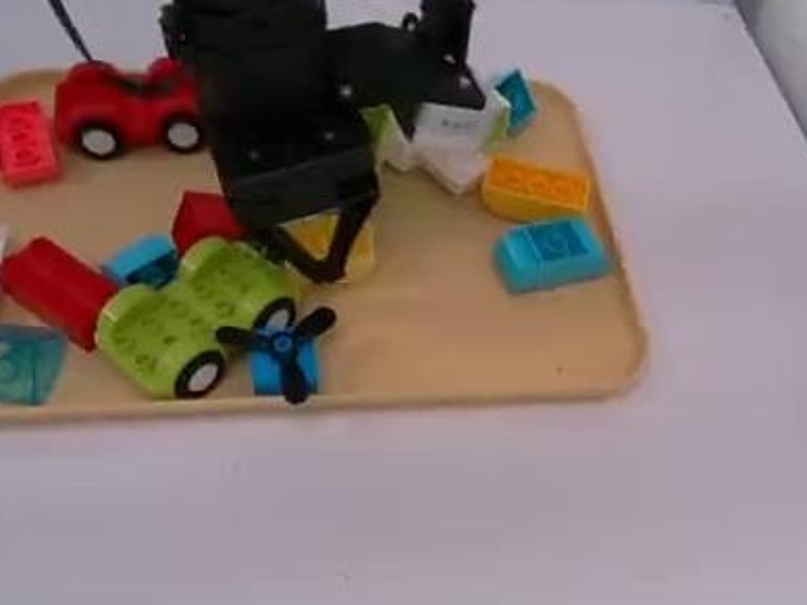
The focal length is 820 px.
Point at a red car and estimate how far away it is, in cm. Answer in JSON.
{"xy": [132, 107], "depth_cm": 48.5}
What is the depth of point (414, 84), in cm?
37.0
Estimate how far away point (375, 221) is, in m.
0.49
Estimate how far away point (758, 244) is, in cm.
53.1
